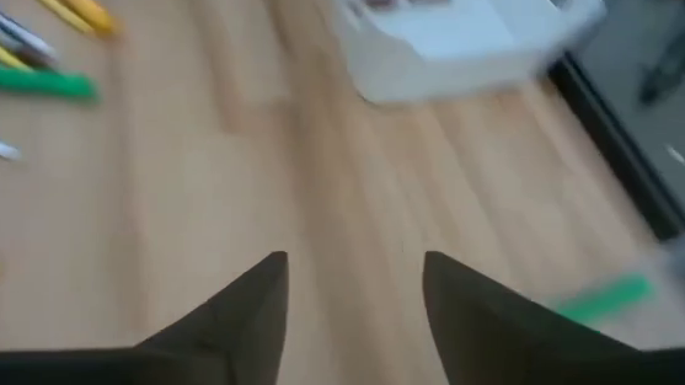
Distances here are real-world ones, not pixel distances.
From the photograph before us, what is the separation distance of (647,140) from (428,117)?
0.204 meters

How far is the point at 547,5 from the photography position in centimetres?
36.3

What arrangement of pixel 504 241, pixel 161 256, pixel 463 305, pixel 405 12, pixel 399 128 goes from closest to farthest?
pixel 463 305 → pixel 161 256 → pixel 504 241 → pixel 399 128 → pixel 405 12

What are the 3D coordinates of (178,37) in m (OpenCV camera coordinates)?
(-0.147, -0.139, 0.353)

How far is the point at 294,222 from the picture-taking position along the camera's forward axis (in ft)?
0.952

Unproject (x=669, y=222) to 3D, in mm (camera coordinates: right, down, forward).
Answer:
(255, 23, 322)

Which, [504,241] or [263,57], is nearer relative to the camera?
[504,241]

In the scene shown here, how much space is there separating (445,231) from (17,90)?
0.353 metres

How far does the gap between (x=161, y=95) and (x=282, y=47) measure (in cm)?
11.6

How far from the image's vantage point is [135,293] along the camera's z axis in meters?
0.250

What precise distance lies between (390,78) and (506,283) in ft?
0.599

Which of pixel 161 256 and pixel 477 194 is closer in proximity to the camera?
pixel 161 256

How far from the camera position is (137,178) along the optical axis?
0.286m

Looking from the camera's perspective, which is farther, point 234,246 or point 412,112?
point 412,112

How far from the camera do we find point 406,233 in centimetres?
30.0

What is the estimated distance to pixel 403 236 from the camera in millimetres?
299

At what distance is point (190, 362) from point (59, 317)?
258mm

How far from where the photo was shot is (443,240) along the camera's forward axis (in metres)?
0.302

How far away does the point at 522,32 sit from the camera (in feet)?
1.288

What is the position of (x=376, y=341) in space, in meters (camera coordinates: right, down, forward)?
(0.022, 0.098, 0.262)

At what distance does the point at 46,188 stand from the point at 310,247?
193 mm

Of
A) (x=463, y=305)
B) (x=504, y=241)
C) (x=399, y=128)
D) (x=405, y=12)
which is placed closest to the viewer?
(x=463, y=305)

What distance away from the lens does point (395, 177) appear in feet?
1.053
